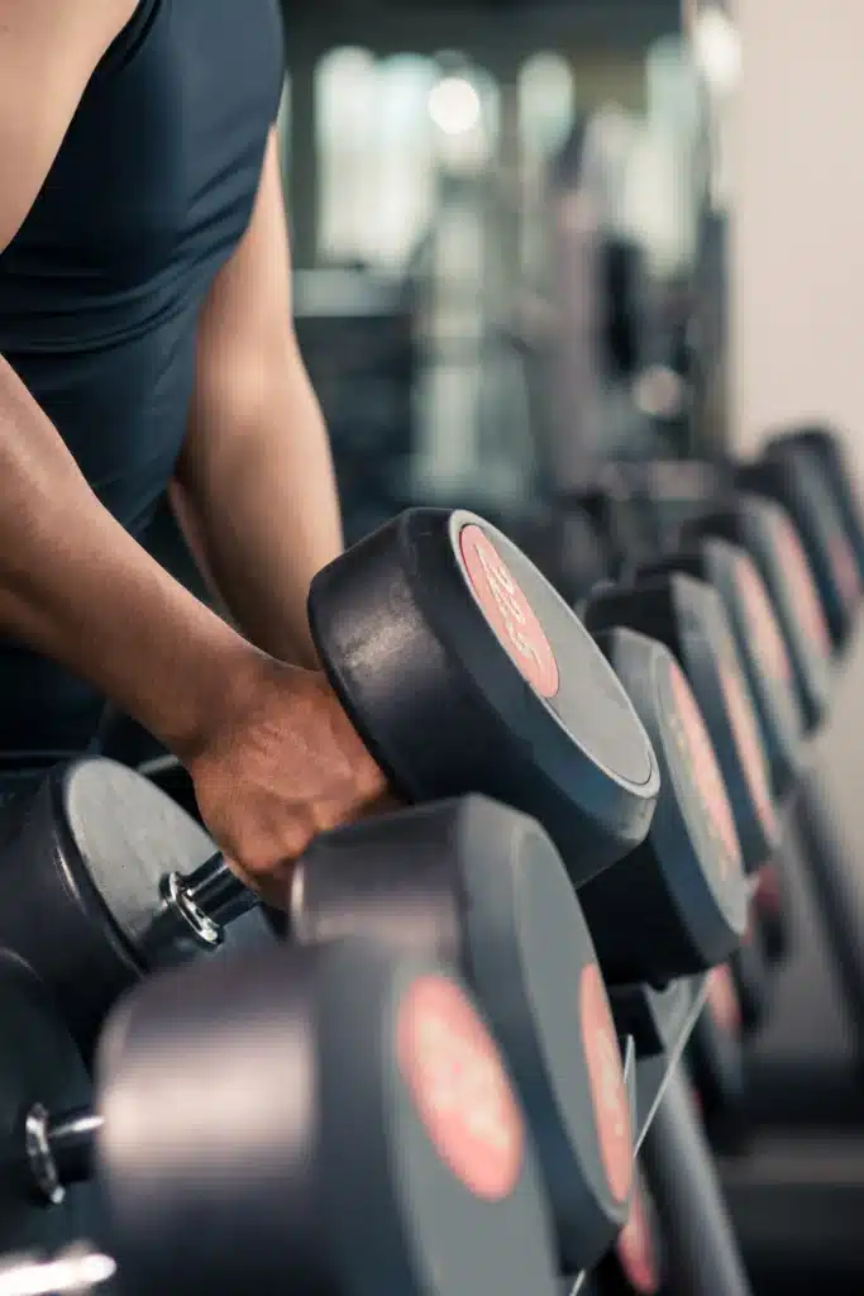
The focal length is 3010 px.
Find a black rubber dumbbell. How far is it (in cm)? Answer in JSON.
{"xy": [476, 685], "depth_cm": 133.9}
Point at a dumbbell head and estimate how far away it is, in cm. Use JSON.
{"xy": [506, 968], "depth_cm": 124.3}
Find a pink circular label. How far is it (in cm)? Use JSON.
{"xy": [606, 1085], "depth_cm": 134.4}
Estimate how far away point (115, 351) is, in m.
1.808
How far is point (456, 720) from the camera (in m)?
1.344
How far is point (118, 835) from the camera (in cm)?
159.4
